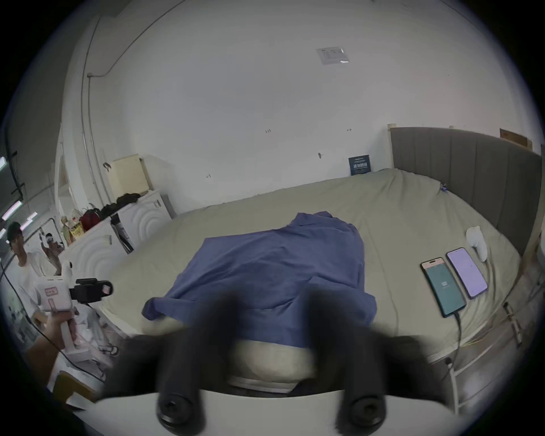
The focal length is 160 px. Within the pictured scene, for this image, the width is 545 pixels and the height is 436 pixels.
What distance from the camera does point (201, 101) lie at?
107.7 cm

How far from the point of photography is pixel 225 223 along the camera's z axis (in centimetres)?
90.1

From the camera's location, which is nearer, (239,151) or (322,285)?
(322,285)

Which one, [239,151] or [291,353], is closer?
[291,353]

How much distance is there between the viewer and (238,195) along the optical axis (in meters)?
1.43

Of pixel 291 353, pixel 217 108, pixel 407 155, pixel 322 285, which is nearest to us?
pixel 291 353

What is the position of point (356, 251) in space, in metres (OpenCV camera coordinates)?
(0.234, 0.094, 0.408)

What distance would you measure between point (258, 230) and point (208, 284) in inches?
12.67

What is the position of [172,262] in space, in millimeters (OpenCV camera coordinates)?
(-473, 208, 647)

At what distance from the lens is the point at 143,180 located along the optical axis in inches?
55.03

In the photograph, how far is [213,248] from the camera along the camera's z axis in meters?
0.66

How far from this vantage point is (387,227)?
450 millimetres

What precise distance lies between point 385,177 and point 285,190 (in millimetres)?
694

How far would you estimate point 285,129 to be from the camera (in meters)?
1.11

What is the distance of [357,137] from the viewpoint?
1.04 meters

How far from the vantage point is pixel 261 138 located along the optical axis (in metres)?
1.18

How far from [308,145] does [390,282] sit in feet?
3.64

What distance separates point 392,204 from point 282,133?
3.074 ft

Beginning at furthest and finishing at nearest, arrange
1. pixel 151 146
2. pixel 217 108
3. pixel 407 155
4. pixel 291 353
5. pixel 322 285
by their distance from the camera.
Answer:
pixel 151 146 > pixel 217 108 > pixel 407 155 > pixel 322 285 > pixel 291 353

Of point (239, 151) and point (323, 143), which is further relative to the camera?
point (239, 151)

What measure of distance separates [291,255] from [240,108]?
3.934ft

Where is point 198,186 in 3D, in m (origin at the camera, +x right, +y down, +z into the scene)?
(-0.730, -0.314, 1.463)

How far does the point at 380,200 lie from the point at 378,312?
520 mm
